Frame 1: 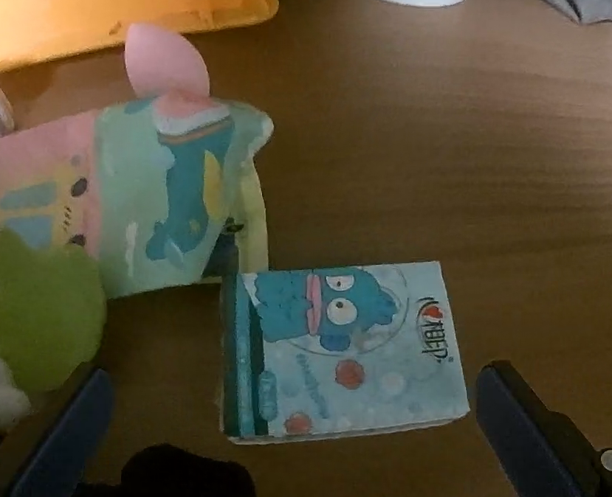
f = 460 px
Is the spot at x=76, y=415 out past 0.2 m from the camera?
nope
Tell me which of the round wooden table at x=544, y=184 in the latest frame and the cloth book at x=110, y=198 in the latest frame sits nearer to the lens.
The cloth book.
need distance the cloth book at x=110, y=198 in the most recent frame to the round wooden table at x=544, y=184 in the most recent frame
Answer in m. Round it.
They're about 0.19 m apart.
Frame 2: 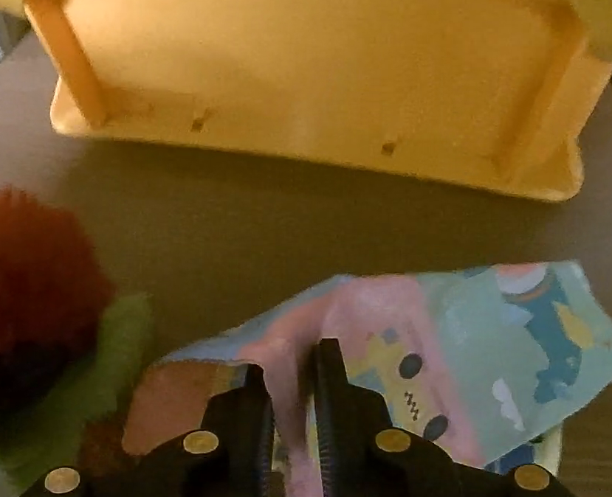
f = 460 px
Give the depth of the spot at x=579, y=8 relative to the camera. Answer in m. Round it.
About 0.10 m from the camera.
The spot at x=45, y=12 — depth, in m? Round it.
It's roughly 0.16 m from the lens.
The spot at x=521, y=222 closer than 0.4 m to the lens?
yep
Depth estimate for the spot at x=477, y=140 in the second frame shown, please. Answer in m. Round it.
0.19 m from the camera.
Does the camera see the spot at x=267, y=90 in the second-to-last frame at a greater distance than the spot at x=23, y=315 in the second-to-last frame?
yep
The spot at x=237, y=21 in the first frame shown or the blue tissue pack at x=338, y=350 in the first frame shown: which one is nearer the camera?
The blue tissue pack at x=338, y=350 in the first frame shown, it seems.
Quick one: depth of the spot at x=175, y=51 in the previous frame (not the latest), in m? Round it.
The camera is 0.20 m from the spot at x=175, y=51 in the previous frame (not the latest).
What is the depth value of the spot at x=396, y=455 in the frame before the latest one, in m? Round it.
It's 0.14 m away.
